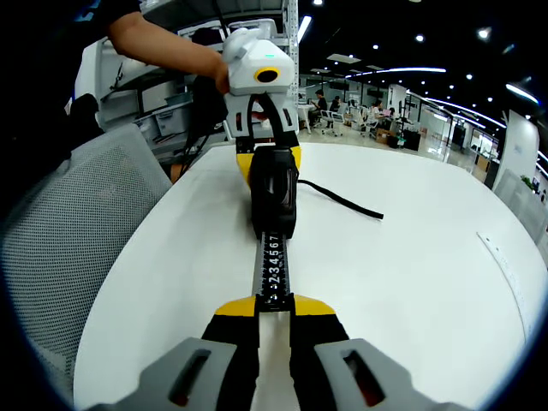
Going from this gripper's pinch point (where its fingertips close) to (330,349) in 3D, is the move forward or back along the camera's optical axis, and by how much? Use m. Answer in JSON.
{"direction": "back", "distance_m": 0.074}

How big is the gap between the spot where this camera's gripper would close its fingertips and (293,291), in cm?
2.2

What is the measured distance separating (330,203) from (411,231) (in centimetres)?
12.7

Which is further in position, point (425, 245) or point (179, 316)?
point (425, 245)

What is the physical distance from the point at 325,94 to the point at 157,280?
6110mm

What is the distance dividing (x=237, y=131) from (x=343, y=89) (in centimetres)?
617.3

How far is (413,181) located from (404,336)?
0.37m

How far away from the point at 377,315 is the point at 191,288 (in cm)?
16.6

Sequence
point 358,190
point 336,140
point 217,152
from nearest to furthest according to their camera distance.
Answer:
point 358,190 → point 217,152 → point 336,140

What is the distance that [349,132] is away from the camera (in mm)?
4479

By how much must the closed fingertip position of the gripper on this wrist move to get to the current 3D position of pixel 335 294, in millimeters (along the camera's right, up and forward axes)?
(46, -10, 14)

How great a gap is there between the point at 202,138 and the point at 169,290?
3.438 ft

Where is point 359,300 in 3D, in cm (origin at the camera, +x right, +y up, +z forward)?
(7.1, -7.7, 13.2)

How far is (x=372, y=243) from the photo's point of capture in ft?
0.61

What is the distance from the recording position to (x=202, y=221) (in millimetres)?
223

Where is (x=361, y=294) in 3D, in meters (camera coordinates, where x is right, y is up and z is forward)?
(0.075, -0.074, 0.137)

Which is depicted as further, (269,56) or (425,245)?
(425,245)

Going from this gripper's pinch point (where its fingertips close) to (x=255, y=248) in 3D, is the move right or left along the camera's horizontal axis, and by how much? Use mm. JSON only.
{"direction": "left", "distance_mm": 27}

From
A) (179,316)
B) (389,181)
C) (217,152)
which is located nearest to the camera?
(179,316)

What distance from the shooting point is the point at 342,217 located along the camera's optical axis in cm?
22.8

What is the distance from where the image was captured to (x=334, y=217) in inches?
8.95

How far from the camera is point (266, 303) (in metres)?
0.12

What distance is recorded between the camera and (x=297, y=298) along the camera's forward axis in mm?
103

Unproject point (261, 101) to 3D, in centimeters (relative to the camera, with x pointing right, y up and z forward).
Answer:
(-2.1, 14.7, 20.9)

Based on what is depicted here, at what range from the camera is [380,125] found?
155.59 inches

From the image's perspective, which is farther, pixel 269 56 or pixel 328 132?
pixel 328 132

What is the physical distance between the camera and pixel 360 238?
0.641 feet
